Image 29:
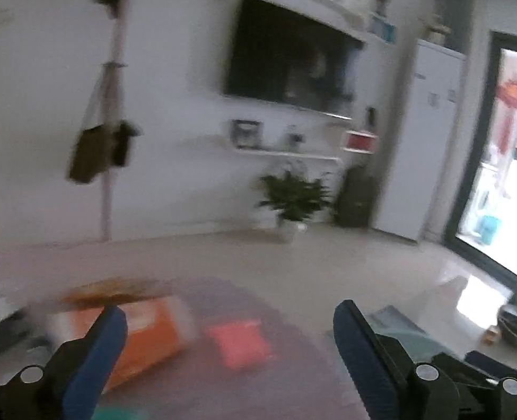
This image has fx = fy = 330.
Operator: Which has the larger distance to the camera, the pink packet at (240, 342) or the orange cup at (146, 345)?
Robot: the pink packet
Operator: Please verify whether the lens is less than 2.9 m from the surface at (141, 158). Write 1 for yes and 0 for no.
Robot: 1
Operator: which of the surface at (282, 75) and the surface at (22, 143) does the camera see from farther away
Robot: the surface at (282, 75)
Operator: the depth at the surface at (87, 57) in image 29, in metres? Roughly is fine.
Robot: 1.3 m
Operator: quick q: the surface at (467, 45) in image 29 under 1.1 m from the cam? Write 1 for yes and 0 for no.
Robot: 0
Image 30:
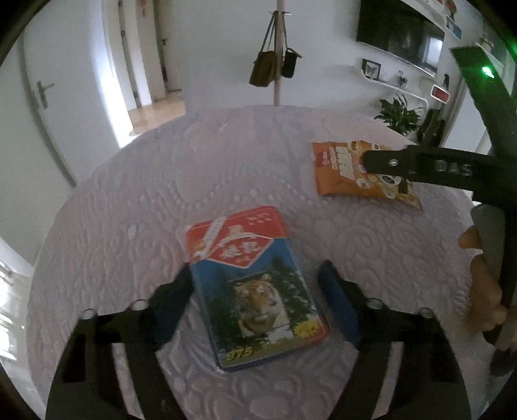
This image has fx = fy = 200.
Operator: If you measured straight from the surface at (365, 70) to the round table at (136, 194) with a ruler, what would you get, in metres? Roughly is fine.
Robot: 1.9 m
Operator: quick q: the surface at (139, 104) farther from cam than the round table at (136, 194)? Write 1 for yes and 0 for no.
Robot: 1
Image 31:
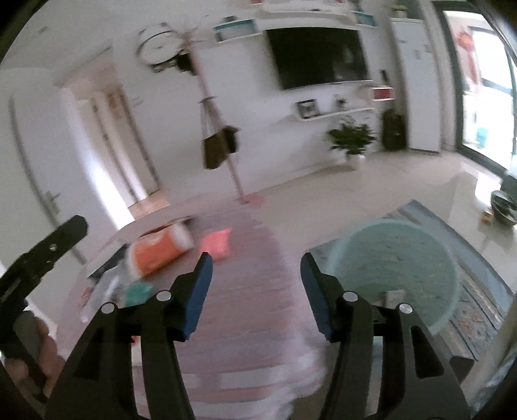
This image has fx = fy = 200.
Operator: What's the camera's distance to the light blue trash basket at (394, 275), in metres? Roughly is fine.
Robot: 0.4 m
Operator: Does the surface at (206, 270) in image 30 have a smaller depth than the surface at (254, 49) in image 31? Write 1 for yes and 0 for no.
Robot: 1
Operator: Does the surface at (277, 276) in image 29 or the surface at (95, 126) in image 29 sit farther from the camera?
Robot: the surface at (277, 276) in image 29
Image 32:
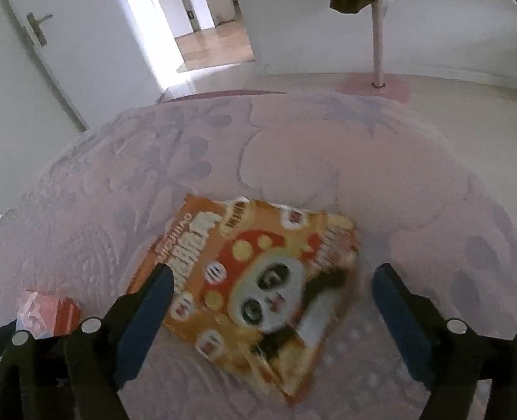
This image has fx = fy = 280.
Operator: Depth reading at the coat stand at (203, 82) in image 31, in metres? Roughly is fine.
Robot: 1.2 m
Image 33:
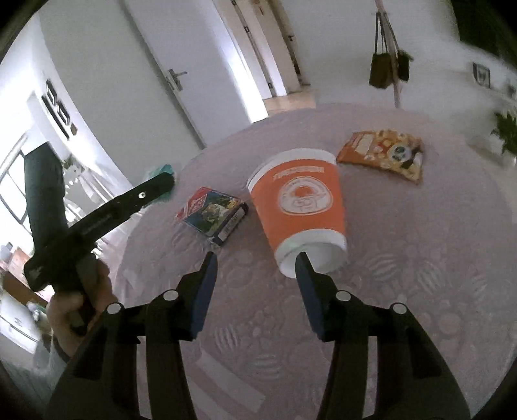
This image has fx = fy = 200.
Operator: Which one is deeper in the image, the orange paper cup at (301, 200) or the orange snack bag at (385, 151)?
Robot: the orange snack bag
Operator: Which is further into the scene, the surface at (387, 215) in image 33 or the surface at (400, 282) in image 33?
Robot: the surface at (387, 215) in image 33
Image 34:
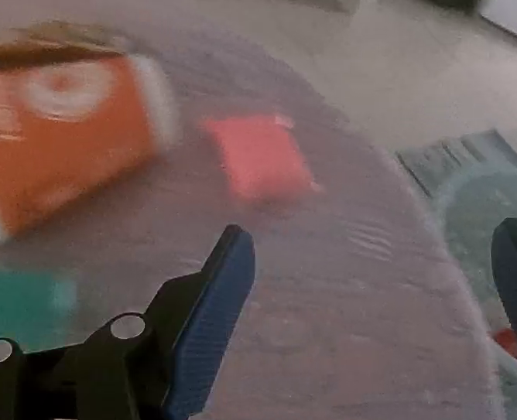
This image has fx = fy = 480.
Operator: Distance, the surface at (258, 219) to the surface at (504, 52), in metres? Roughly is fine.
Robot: 2.5 m
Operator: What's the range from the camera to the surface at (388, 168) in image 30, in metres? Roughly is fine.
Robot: 0.1 m
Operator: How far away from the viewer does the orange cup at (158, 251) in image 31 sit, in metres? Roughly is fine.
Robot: 0.3 m
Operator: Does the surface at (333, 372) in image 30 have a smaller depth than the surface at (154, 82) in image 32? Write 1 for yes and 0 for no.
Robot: 1
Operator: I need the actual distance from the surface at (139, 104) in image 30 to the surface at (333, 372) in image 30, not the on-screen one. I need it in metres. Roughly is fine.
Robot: 3.3 m
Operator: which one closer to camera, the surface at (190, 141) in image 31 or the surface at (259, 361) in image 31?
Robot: the surface at (259, 361) in image 31
